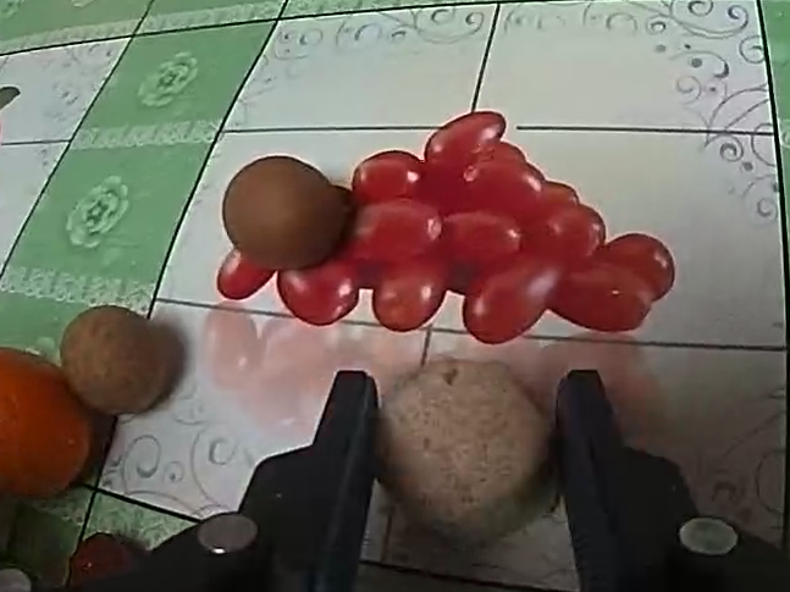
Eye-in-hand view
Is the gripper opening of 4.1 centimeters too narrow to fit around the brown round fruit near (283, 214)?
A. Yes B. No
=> B
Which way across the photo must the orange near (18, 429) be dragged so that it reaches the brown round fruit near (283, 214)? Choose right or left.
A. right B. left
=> A
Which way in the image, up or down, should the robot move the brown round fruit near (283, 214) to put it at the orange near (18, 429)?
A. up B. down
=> B
